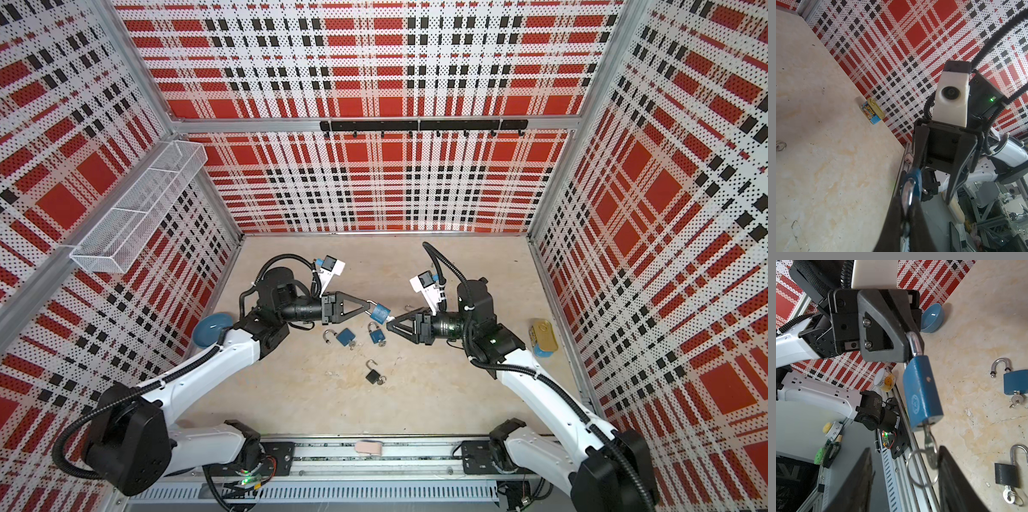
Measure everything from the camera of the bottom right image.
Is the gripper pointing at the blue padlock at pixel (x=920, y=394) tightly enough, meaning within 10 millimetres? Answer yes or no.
no
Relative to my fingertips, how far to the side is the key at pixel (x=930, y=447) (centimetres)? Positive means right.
1.6
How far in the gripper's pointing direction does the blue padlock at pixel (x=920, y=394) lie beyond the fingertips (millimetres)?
15
